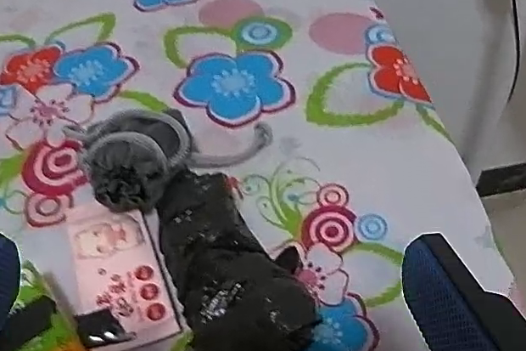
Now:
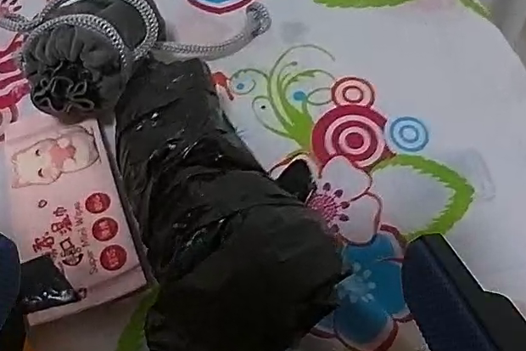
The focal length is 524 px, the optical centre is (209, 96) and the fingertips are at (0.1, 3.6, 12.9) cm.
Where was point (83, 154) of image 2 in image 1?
[132, 236]
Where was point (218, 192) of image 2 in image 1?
[236, 268]
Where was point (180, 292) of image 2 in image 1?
[204, 333]
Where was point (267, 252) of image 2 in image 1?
[267, 307]
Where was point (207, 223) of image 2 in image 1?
[228, 287]
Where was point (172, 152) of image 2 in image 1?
[202, 239]
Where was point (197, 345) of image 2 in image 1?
out of view
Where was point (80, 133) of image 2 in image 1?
[127, 220]
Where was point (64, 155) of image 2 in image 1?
[116, 237]
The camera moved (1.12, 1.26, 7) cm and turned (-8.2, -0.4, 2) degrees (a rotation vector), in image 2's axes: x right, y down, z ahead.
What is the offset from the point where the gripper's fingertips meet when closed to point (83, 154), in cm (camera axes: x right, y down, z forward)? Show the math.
Match in image 1: (132, 236)
Lens distortion: small
Corrected for the turn = (132, 236) rotated by (8.2, 0.4, -2) degrees = (141, 160)
Parallax in x = 141 - 83 = 58 px
Pixels from centre = 141 - 209 = -68 px
Depth = (focal length · move right - pixels from centre · move ahead) / parallax = (524 · 1.12 - (-68) · 7) / 58 = (586.88 - (-476)) / 58 = 1062.88 / 58 = 18.3 cm
Right of the camera = (x - centre x) · depth / focal length = (83 - 209) · 18.3 / 524 = -4.4 cm
Down from the camera = (y - centre y) · depth / focal length = (154 - 96) · 18.3 / 524 = 2.0 cm
From the fingertips = (right, down, depth) - fingertips = (-4.4, 2.0, 18.3) - (0.1, 3.6, 12.9) = (-4.5, -1.6, 5.4) cm
Is that point where the fingertips would close? no
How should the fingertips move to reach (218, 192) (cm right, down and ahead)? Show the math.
Match in image 1: (236, 268)
Lens distortion: small
Corrected for the turn = (236, 268) rotated by (8.2, 0.4, -2) degrees = (243, 187)
Parallax in x = 243 - 218 = 25 px
Pixels from centre = 243 - 209 = 34 px
Depth = (focal length · move right - pixels from centre · move ahead) / parallax = (524 · 1.12 - 34 · 7) / 25 = (586.88 - 238) / 25 = 348.88 / 25 = 14.0 cm
Right of the camera = (x - centre x) · depth / focal length = (218 - 209) · 14.0 / 524 = 0.2 cm
Down from the camera = (y - centre y) · depth / focal length = (192 - 96) · 14.0 / 524 = 2.6 cm
From the fingertips = (right, down, depth) - fingertips = (0.2, 2.6, 14.0) - (0.1, 3.6, 12.9) = (0.1, -1.0, 1.1) cm
Is that point where the fingertips would close? maybe
